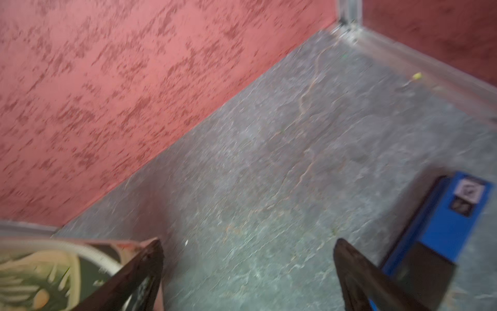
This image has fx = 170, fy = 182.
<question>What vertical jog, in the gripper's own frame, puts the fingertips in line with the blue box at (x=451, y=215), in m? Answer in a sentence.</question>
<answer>For the arm to point straight at the blue box at (x=451, y=215), its up/down shift in the gripper's own frame is 0.024 m down.</answer>
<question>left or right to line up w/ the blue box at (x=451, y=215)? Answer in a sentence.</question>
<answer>To center on the blue box at (x=451, y=215), the arm must translate right.</answer>
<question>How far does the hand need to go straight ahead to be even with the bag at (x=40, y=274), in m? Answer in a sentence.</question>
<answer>Depth-wise, along the approach, the bag at (x=40, y=274) lies in front of the fingers by 0.051 m.</answer>
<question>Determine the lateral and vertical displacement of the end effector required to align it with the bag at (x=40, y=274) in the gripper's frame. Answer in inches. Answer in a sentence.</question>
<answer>To line the gripper up with the bag at (x=40, y=274) in its own frame, it should move 9.0 in to the left and 4.4 in down.</answer>
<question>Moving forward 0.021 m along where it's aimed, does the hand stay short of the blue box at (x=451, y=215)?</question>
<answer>Yes.</answer>
